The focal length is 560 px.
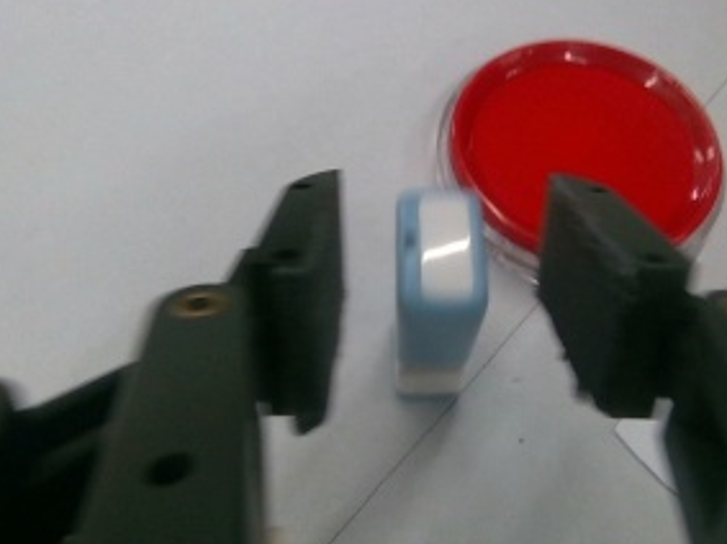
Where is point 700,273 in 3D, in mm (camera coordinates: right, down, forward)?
(94, 0, 148)

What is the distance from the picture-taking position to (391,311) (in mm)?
148

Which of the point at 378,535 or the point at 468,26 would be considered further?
the point at 468,26

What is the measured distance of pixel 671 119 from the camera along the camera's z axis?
0.508ft

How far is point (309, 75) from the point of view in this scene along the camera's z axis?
184 mm

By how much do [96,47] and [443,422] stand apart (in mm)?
166

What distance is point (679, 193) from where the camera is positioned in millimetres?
145

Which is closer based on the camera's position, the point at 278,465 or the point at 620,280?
the point at 620,280

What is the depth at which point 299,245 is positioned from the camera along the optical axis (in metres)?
0.082

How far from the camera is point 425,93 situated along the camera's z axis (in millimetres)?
179

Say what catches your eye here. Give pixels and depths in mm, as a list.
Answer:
- round red ink dish (586,139): 154 mm
- small blue stamp (440,283): 93 mm

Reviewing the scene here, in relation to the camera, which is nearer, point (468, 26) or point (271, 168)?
point (271, 168)

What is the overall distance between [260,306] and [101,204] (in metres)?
0.110

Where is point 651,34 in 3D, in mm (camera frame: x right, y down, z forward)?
(101, -83, 186)

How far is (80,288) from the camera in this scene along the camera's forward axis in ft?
0.511

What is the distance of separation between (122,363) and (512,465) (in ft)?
0.330

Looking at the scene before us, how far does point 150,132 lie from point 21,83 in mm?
49

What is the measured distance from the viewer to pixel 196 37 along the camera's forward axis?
19.3 cm
